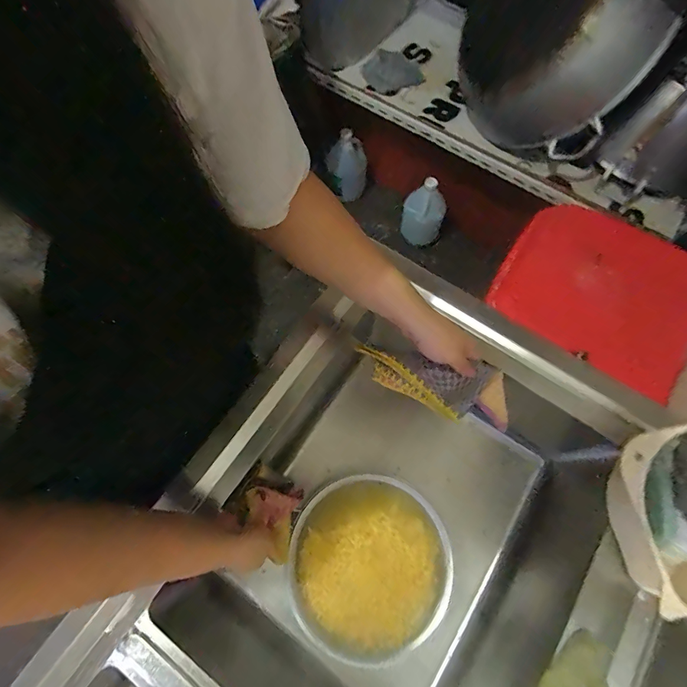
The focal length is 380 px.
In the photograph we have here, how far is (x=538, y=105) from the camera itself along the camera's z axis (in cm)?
99.8

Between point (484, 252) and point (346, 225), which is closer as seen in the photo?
point (346, 225)

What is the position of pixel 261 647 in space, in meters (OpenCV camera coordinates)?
(-0.127, 0.473, 0.596)

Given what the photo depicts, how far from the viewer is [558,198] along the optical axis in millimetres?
1037

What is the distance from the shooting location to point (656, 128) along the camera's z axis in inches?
33.80

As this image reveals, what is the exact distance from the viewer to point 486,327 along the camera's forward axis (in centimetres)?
56.0

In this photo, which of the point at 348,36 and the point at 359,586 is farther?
the point at 348,36

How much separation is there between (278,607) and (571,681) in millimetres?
421

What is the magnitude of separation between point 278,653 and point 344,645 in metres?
0.12

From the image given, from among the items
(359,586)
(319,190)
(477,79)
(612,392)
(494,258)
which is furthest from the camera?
(494,258)

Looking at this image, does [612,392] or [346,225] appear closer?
[346,225]

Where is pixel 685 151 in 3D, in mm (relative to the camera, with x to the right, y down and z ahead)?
(741, -416, 829)

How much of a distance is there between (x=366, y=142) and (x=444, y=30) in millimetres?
391

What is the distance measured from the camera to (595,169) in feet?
3.38

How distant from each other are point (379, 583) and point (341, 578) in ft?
0.19

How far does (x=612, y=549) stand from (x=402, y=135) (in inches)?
49.43

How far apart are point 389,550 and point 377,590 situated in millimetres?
59

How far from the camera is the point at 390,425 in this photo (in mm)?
805

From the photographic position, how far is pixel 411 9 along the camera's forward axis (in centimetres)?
126.1

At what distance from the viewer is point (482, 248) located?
1.37 meters

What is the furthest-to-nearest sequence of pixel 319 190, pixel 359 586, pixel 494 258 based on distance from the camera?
pixel 494 258, pixel 359 586, pixel 319 190

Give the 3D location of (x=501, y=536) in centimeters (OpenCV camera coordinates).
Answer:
(27.7, 33.8, 67.2)

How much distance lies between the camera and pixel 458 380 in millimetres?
483
